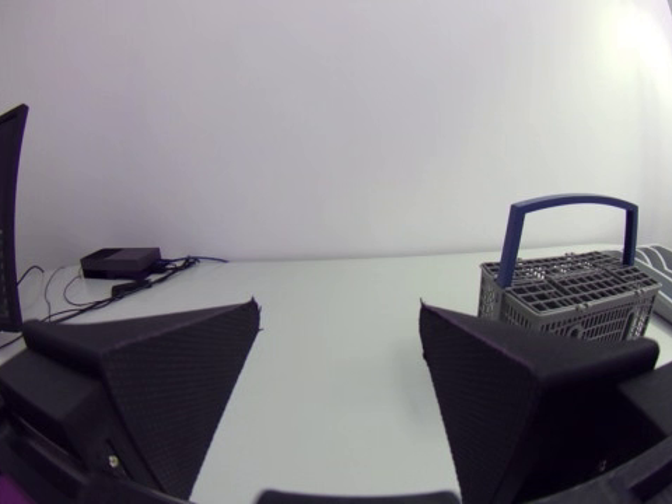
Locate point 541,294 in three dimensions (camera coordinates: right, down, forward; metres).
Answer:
(0.208, 0.048, 0.274)

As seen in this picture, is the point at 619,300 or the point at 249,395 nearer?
the point at 619,300

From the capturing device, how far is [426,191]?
76.0 centimetres

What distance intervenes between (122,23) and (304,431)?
44.98 inches

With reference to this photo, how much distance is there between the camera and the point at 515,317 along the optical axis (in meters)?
0.276

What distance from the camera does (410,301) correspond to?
1.824 ft

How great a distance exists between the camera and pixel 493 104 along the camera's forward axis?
68.5cm

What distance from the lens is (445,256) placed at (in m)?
0.772

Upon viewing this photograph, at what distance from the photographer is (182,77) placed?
27.05 inches

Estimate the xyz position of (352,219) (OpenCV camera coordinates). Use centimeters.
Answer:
(4.0, -8.2, 78.8)

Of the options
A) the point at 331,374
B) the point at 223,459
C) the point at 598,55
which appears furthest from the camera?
the point at 598,55

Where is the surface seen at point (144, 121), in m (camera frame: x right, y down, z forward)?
(-0.546, -0.353, 0.722)

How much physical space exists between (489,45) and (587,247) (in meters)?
0.662

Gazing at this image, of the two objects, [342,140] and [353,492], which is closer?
[353,492]

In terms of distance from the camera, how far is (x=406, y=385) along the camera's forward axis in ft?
1.128

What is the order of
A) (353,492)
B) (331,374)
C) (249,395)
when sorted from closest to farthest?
(353,492), (249,395), (331,374)

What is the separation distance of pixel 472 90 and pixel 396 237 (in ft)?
1.425

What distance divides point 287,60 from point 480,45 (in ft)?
1.662

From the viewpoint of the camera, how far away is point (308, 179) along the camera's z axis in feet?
2.499

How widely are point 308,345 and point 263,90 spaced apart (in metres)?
0.604

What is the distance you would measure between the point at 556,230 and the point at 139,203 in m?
1.232

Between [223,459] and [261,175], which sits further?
[261,175]

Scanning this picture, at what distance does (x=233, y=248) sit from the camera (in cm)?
82.0
